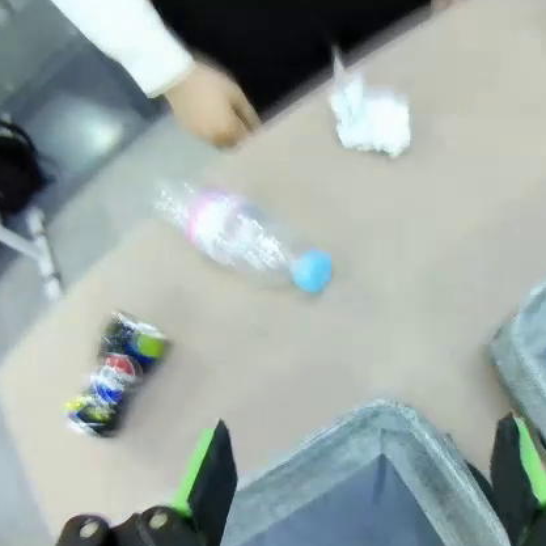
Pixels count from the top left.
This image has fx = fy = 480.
**Question:** Would the bottle @ (228, 227) overhang the gripper more than the blue cap @ (312, 269) does?
**Answer:** Yes

**Question:** If a camera's view just spans the blue cap @ (312, 269), would the bottle @ (228, 227) at that same distance fit inside it too?
**Answer:** No

